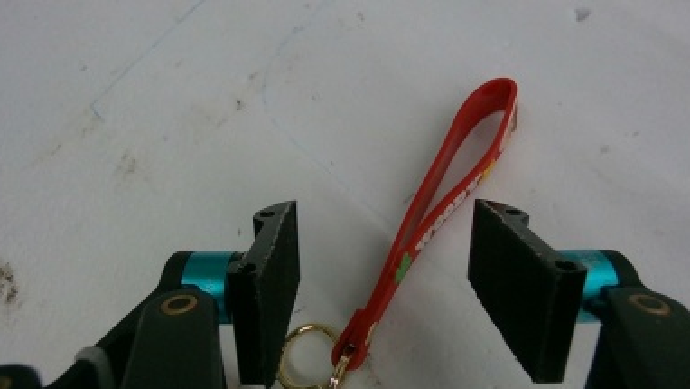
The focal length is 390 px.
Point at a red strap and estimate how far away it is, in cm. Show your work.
Pixel: (492, 98)
Opposite edges: (351, 370), (508, 79)
Size in pixels = sqrt((508 - 351)^2 + (370 - 79)^2) = 331 px
Real size: about 11.4 cm
Distance = focal length * real size / size in pixels = 390 * 11.4 / 331 = 13.4 cm
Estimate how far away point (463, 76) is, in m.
0.152
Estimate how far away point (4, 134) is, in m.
0.187
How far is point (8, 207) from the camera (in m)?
0.173
